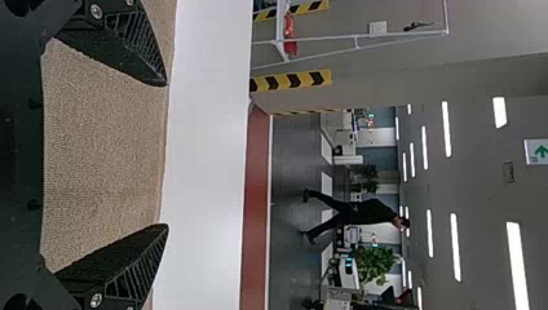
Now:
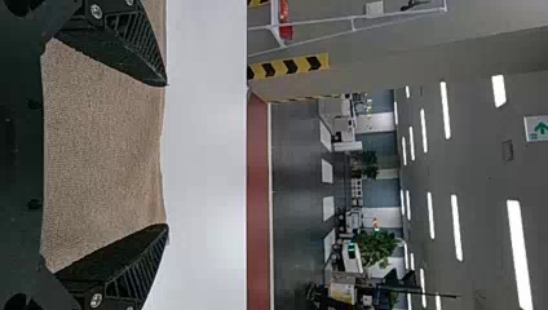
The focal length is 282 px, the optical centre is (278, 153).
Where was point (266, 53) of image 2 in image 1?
[270, 67]
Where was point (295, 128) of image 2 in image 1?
[296, 140]
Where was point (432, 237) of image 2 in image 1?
[431, 255]
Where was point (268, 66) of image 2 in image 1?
[271, 79]
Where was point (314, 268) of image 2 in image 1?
[310, 282]
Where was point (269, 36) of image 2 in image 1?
[273, 51]
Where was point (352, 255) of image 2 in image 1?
[349, 270]
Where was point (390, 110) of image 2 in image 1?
[392, 125]
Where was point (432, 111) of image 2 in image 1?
[433, 129]
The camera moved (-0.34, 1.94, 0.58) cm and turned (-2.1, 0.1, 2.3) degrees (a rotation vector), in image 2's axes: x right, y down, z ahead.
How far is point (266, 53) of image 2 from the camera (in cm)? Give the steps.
Same point in image 1: (270, 67)
Lens distortion: small
Without the rotation = (270, 67) rotated by (2.1, -0.1, -2.3) degrees = (266, 56)
Parallax in y = 56 - 53 = 3 px, too small to triangulate
Depth: about 232.3 cm
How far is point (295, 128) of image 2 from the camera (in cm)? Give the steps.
Same point in image 1: (296, 140)
Lens distortion: small
Without the rotation = (296, 140) rotated by (2.1, -0.1, -2.3) degrees = (295, 129)
Parallax in y = 129 - 128 = 1 px, too small to triangulate
Depth: about 459.7 cm
